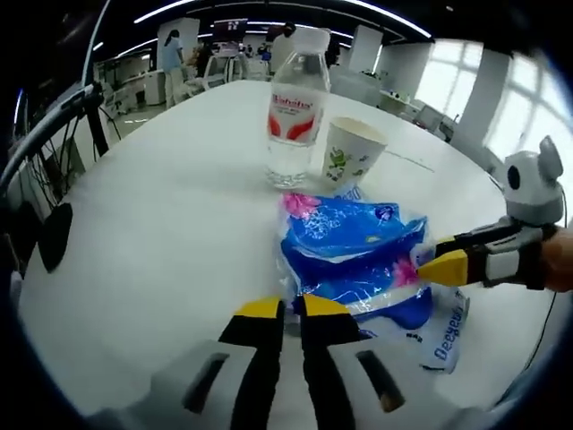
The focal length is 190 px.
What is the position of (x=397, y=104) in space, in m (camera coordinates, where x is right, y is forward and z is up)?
(1.761, 2.402, 1.818)

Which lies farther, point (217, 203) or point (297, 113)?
point (217, 203)

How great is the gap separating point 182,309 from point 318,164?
0.251 meters

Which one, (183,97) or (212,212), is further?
(183,97)

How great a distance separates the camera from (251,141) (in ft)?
0.964

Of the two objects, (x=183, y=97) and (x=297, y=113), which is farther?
(x=183, y=97)

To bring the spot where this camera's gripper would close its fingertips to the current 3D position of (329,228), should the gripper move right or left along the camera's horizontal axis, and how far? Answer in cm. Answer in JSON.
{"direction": "right", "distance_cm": 3.2}

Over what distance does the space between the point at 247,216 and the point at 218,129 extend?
229 mm

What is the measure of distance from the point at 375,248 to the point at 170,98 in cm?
366.0

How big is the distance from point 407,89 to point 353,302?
511.8cm

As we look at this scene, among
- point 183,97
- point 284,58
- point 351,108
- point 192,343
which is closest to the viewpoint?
point 192,343

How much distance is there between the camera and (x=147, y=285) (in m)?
0.116

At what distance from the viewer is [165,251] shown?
0.464 feet

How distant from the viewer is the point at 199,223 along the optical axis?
0.556ft

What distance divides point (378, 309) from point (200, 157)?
0.928 feet

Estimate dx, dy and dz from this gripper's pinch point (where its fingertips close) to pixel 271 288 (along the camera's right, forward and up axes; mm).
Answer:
(-14, 16, -9)

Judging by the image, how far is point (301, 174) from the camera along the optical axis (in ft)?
0.699

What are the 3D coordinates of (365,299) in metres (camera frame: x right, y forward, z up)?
(0.057, 0.128, -0.066)

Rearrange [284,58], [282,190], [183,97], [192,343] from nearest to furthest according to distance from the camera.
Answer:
1. [192,343]
2. [282,190]
3. [284,58]
4. [183,97]

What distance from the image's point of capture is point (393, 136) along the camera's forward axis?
0.485 metres

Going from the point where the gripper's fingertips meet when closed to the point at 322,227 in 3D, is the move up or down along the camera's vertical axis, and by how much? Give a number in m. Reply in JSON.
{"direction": "up", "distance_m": 0.039}

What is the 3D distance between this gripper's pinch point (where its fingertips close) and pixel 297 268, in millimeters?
15

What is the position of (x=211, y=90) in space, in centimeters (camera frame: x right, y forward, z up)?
(-31.3, 57.2, 48.0)

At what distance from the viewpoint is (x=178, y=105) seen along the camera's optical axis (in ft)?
1.378

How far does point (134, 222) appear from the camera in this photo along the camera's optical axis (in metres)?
0.151

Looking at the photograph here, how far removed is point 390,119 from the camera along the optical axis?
68.1cm

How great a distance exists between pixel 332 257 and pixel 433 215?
0.244m
